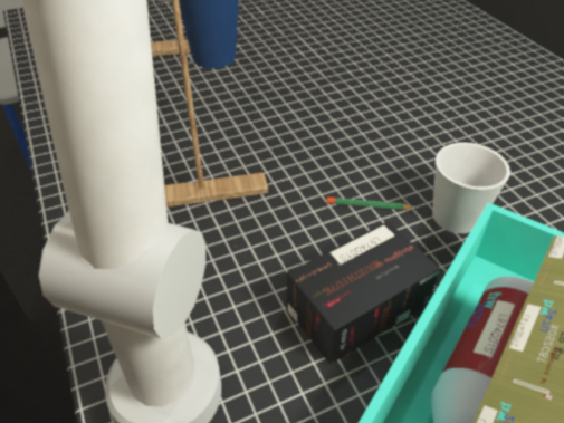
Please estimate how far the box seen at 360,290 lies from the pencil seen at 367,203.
182 millimeters
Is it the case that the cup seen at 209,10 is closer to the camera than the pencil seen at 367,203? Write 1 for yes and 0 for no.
1
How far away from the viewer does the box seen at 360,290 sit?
488 millimeters
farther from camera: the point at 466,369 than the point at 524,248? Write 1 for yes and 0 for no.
0
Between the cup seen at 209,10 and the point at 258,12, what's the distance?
516 millimeters
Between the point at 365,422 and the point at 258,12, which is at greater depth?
the point at 258,12
